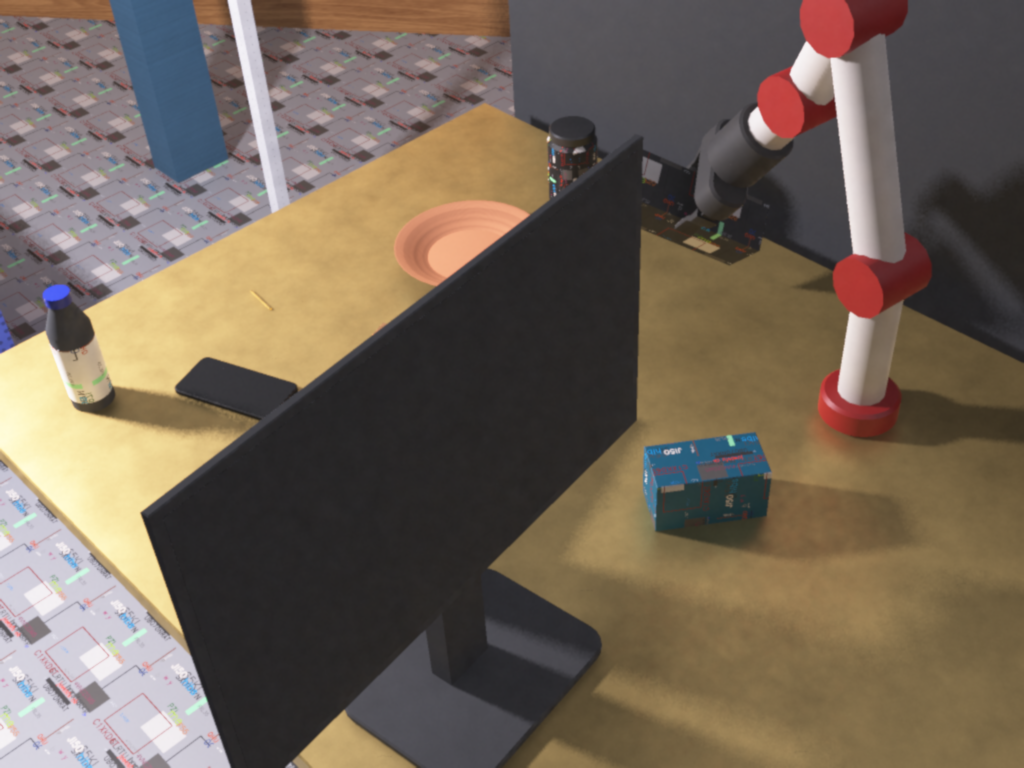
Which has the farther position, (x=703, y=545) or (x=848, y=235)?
(x=848, y=235)

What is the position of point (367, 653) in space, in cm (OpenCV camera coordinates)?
(-11.9, 22.2, 105.1)

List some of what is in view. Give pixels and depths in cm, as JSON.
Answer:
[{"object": "box", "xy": [706, 481], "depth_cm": 132.8}, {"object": "monitor", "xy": [417, 504], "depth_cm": 102.2}]

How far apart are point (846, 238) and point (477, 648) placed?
84.6cm

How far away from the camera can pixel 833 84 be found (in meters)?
1.312

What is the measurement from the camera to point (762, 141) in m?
1.421

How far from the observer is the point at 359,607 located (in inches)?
39.88

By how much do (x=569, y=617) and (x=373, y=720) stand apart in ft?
0.719

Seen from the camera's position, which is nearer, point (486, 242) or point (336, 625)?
point (336, 625)

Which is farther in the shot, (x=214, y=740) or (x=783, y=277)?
(x=214, y=740)

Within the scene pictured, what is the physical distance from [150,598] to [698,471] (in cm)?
58.8

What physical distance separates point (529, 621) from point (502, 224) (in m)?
0.697

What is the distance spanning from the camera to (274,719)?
97.8cm

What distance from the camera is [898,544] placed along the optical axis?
1.340 meters

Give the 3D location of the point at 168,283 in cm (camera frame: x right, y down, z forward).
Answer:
(-47.0, -13.7, 174.7)

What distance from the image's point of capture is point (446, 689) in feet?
4.002

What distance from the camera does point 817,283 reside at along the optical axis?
5.505ft

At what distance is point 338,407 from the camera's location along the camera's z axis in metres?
0.887
